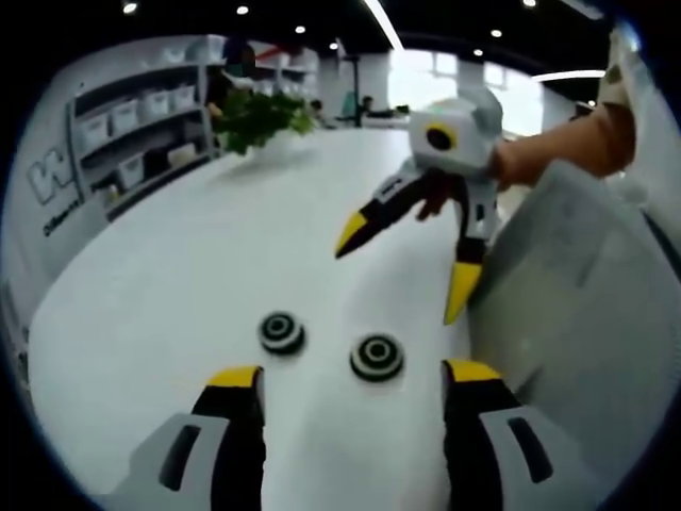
Input: which is deeper pixel (243, 119) or pixel (204, 220)
Output: pixel (243, 119)
Input: Please compare pixel (348, 153) and pixel (205, 277) and say which is nearer to the camera.
Output: pixel (205, 277)
Input: If you stretched a string from pixel (205, 277) straight to pixel (348, 153), how long would it be?
Output: 0.687 metres
Input: What's the distance to pixel (188, 404) from the camera position?
Output: 0.139 metres
Input: What is the distance between the camera and pixel (332, 207)?
Output: 0.422 metres
